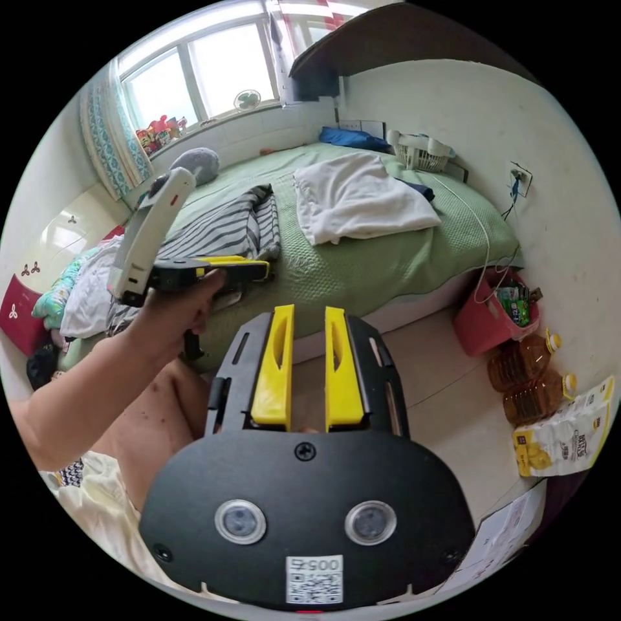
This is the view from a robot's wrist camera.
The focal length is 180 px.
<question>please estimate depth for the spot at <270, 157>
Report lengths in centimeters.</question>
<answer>87.2cm.</answer>
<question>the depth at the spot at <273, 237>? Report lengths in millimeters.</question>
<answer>310mm.</answer>
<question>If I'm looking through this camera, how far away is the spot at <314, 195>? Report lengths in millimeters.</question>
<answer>350mm.</answer>
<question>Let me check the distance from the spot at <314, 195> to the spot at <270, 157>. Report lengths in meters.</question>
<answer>0.936m.</answer>
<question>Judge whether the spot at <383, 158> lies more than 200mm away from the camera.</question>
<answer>Yes.</answer>
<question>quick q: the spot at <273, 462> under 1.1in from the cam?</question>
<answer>No.</answer>
